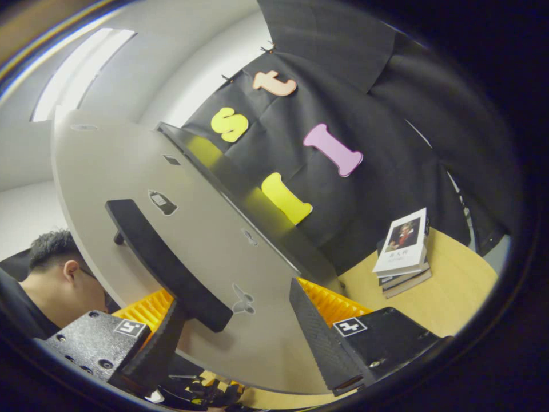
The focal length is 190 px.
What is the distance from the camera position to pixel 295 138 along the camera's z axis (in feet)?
2.699

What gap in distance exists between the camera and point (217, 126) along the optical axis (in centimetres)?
94.5

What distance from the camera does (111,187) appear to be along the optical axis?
147 millimetres

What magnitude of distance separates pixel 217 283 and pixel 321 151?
75.2cm

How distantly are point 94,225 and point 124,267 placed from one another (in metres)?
0.052

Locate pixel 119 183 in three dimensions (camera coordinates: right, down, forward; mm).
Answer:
(-186, -34, 164)

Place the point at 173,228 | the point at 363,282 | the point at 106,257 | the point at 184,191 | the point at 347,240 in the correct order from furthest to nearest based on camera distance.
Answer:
the point at 347,240, the point at 363,282, the point at 184,191, the point at 173,228, the point at 106,257

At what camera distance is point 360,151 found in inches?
28.05

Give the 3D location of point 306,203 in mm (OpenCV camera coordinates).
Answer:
(143, -13, 797)

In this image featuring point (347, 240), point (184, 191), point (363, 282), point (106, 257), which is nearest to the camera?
point (106, 257)

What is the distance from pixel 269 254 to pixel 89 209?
0.304 m

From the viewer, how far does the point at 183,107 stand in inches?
39.47

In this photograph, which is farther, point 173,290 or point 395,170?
point 395,170

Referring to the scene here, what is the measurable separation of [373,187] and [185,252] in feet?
2.467

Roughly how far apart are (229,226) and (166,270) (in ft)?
0.677

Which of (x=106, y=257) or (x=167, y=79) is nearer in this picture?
(x=106, y=257)

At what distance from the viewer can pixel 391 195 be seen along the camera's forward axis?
0.676m

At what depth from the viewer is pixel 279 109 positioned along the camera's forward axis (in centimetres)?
84.0

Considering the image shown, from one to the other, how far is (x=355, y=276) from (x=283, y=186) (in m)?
0.529

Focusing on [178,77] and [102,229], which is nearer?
[102,229]

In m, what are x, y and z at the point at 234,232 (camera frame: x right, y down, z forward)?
(-0.068, 0.053, 0.310)

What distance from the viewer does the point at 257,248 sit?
0.328 m

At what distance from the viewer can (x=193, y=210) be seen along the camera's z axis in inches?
10.28
